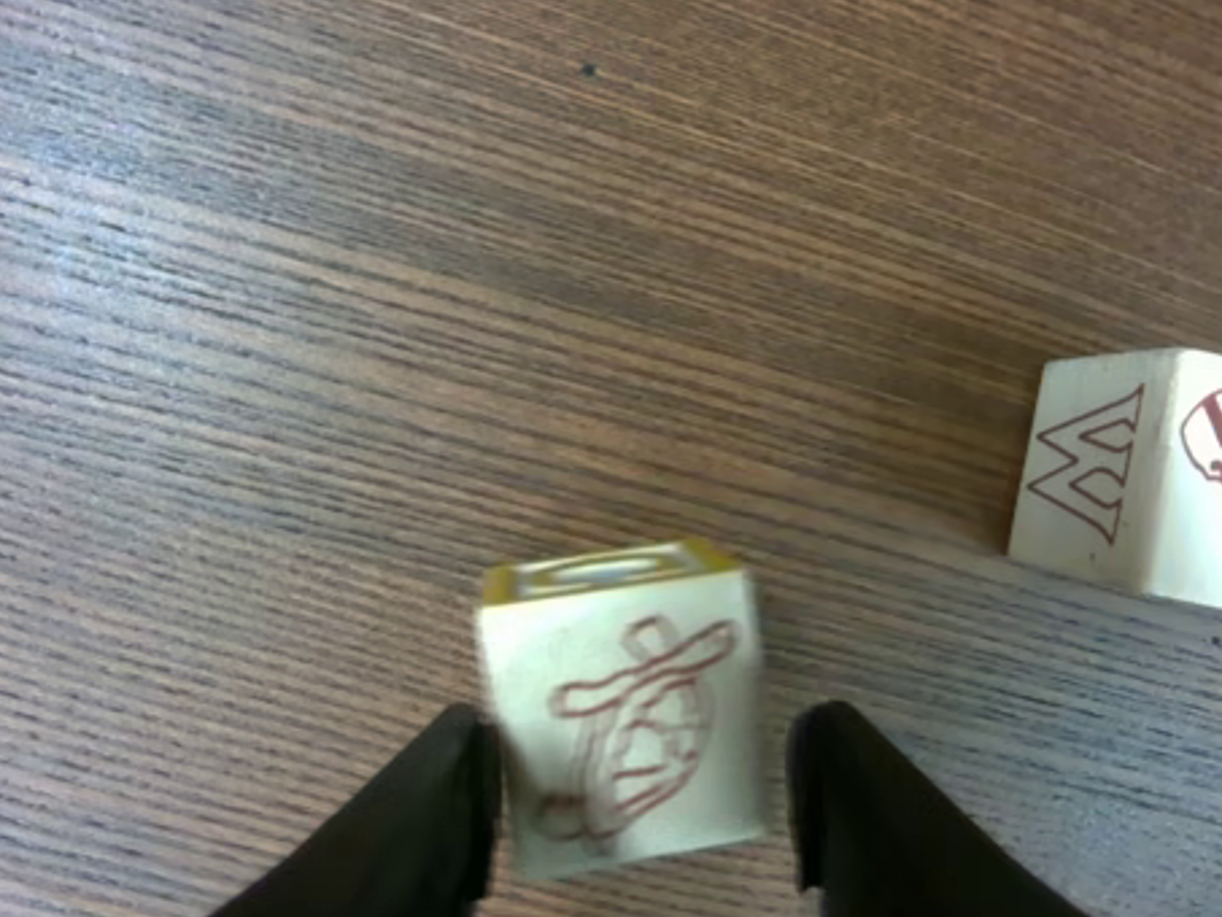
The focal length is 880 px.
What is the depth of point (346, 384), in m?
0.12
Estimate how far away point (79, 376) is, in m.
0.12
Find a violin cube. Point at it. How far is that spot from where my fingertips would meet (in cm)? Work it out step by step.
Where the fingertips would meet: at (651, 749), depth: about 9.5 cm
Violin cube: at (1199, 449), depth: about 10.6 cm
Forward = object depth - fingertip depth = 10.6 - 9.5 = 1.1 cm
Right of the fingertips: about 6.7 cm
Down from the fingertips: about -3.3 cm
Straight-line distance = sqrt(forward^2 + right^2 + down^2) = sqrt(1.1^2 + 6.7^2 + (-3.3)^2) = 7.5 cm
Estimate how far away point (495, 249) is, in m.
0.12
